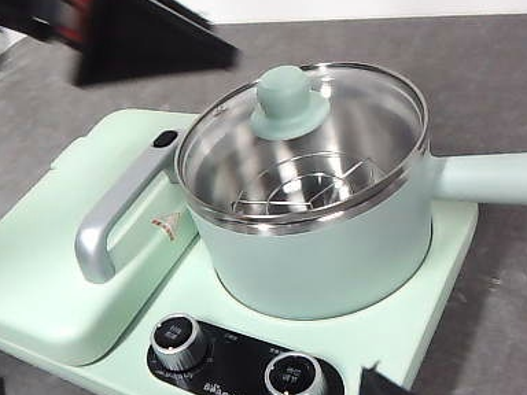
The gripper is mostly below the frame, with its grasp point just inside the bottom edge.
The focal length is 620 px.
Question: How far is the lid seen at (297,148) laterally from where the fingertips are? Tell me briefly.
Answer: Something like 7.1 cm right.

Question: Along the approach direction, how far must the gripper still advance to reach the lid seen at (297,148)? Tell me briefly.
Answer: The lid seen at (297,148): 27.2 cm.

